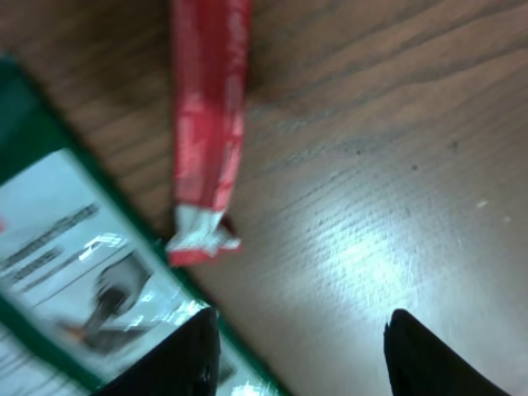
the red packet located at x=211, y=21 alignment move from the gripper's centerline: left by 3 centimetres, up by 7 centimetres
